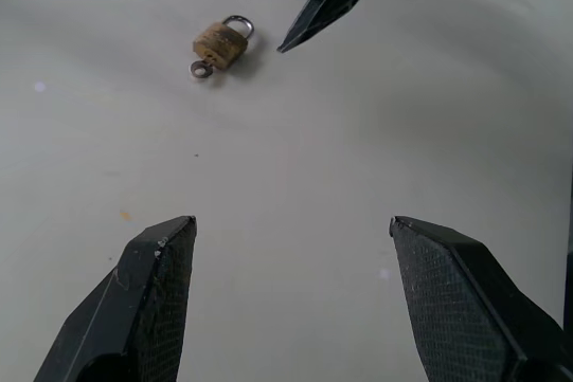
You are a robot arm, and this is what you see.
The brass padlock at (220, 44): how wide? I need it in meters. Best guess: 0.024 m.
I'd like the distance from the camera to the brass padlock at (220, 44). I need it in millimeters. Depth: 236 mm.
